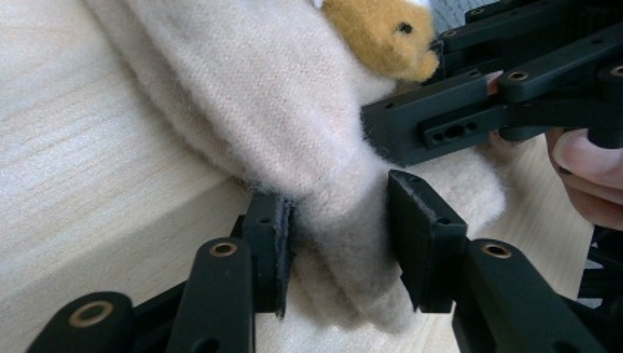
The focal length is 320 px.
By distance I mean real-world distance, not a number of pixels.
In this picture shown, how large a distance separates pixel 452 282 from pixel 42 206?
103 mm

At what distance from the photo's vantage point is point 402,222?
0.276 feet

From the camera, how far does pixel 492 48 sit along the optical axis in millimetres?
135

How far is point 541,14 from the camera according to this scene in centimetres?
12.3

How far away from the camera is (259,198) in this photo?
0.083 metres

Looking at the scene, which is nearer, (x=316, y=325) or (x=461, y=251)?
(x=461, y=251)

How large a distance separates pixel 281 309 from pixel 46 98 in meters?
0.087

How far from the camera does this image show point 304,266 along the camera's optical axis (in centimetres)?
9.1

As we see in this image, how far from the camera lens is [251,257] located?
0.216 feet

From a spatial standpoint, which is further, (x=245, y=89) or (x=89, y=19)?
(x=89, y=19)

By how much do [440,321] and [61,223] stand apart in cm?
13.9

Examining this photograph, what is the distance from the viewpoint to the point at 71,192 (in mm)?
86

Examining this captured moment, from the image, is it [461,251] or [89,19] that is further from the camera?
[89,19]

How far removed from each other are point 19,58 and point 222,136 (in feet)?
0.203

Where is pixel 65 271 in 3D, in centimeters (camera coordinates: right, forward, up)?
(-6.2, 8.0, -2.4)

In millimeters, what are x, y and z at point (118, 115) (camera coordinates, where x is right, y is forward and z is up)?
(-59, 97, 18)

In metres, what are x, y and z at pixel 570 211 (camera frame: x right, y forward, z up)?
(0.176, 0.216, -0.024)

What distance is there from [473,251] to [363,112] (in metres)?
0.048

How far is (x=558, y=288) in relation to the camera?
7.20 inches

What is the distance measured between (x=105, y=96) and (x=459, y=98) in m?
0.102

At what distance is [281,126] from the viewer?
0.082 metres
